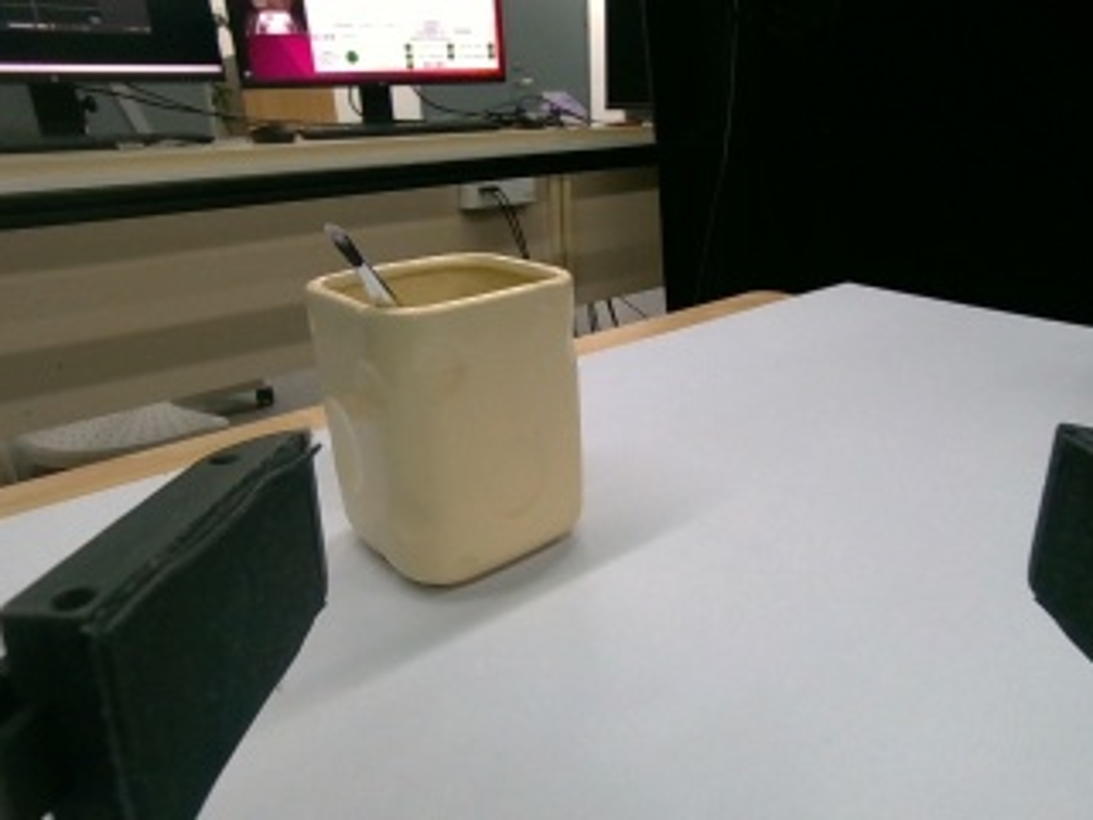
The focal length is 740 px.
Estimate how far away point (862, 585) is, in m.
0.275
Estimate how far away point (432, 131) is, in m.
1.591
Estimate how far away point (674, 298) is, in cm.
154.3
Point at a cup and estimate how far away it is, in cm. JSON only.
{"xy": [449, 367], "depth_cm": 24.3}
